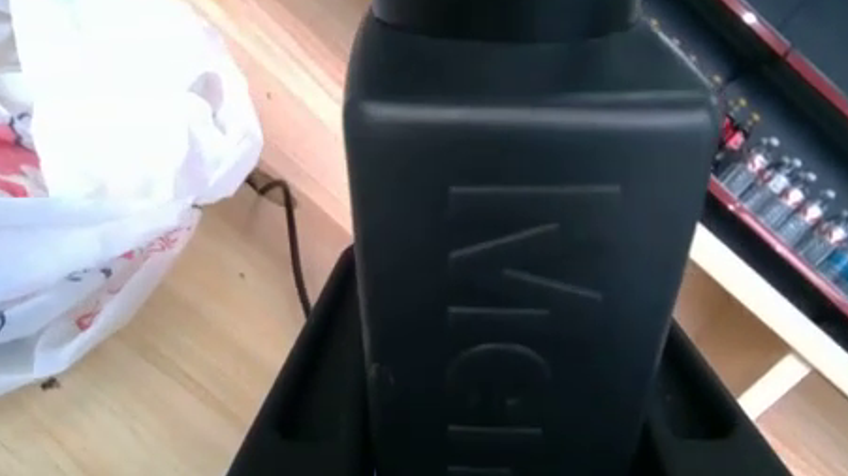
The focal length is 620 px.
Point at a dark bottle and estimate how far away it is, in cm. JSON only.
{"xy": [534, 113], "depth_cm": 5.5}
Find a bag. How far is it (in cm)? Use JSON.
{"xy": [49, 126], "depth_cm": 29.6}
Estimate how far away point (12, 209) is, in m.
0.187
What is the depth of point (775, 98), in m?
1.901
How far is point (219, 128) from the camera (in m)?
0.297
